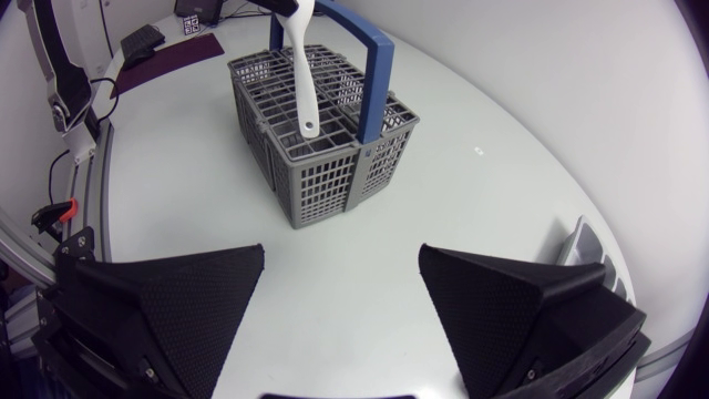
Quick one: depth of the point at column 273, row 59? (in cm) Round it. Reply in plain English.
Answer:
The point at column 273, row 59 sits 30 centimeters from the camera.
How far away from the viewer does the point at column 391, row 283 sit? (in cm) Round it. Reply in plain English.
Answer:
Along the camera's viewing axis, the point at column 391, row 283 is 26 centimeters out.
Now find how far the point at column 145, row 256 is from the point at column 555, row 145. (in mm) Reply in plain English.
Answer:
In the real scene, the point at column 555, row 145 and the point at column 145, row 256 are separated by 860 millimeters, point to point.
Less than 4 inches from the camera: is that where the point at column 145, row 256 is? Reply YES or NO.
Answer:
NO
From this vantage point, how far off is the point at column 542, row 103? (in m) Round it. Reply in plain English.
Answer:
The range from the camera to the point at column 542, row 103 is 0.47 meters.
